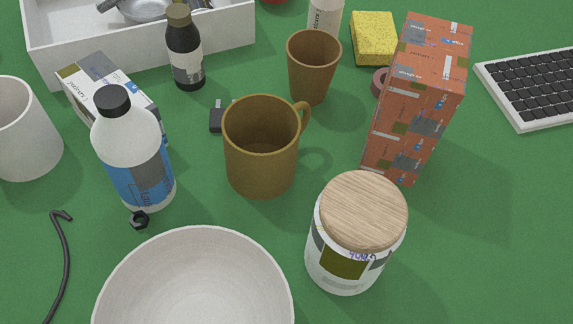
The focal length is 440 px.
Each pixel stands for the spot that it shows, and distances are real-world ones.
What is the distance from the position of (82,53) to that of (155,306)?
13.54 inches

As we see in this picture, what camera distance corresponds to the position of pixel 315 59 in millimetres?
613

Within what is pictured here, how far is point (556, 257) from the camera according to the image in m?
0.514

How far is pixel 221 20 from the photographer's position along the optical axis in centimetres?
62.6

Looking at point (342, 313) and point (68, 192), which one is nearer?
point (342, 313)

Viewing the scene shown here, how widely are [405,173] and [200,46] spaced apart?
0.308 meters

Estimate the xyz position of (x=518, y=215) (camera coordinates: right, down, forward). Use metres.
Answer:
(0.285, 0.066, 0.542)

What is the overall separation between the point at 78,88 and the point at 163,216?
179 millimetres

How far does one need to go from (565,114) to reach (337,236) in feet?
1.460

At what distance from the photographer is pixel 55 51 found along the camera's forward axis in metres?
0.561

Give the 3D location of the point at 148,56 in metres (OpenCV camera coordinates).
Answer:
(-0.196, -0.150, 0.624)

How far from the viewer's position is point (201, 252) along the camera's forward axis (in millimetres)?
463

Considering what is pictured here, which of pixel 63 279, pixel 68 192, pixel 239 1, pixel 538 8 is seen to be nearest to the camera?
pixel 63 279

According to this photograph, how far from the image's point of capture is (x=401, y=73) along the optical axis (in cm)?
42.2

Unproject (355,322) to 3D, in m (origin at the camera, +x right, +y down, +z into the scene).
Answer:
(0.072, 0.168, 0.461)

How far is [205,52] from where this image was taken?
66.1 cm

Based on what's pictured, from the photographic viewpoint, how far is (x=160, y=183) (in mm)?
483

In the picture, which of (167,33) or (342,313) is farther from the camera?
(167,33)

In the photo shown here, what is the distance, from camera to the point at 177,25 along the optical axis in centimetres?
53.5

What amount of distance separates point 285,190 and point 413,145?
0.524 feet

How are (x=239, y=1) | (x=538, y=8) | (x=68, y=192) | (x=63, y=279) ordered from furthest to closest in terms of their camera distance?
1. (x=538, y=8)
2. (x=239, y=1)
3. (x=68, y=192)
4. (x=63, y=279)

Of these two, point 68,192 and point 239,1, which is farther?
point 239,1

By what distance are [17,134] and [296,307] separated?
1.149ft
